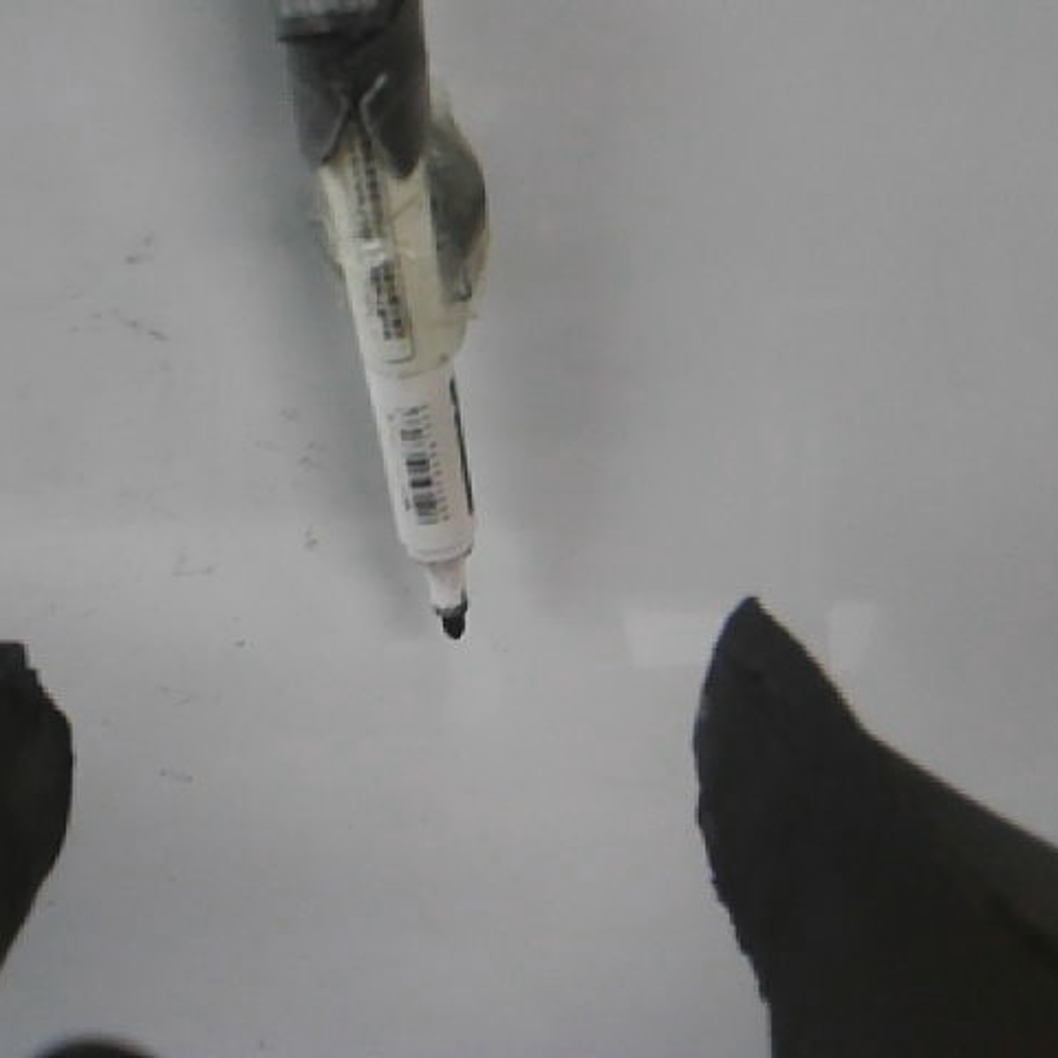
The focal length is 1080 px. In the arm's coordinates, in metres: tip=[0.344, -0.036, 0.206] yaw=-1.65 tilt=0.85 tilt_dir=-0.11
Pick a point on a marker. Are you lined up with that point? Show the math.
Marker: at (391, 159)
Spot straight below the gripper: (324, 956)
Error right in the picture ≈ 0.000 m
Error up in the picture ≈ 0.088 m
Picture right, in the arm's axes = (cos(yaw), sin(yaw)) = (cos(-1.65), sin(-1.65)) = (-0.079, -0.997)
Picture up, in the arm's axes = (-sin(yaw), cos(yaw)) = (0.997, -0.079)
Move = error right × picture right + error up × picture up = 0.000 × (-0.079, -0.997) + 0.088 × (0.997, -0.079) = (0.088, -0.007) m
Goal = tip + move = (0.344, -0.036) + (0.088, -0.007) = (0.432, -0.043) m
Length of the move = √(0.088² + (-0.007)²) = 0.088 m
Lined up (within 0.02 m)? 0.088 ≥ 0.02, so no
